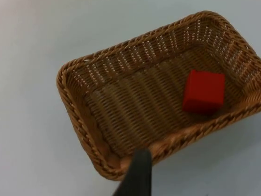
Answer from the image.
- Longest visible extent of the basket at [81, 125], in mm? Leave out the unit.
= 295
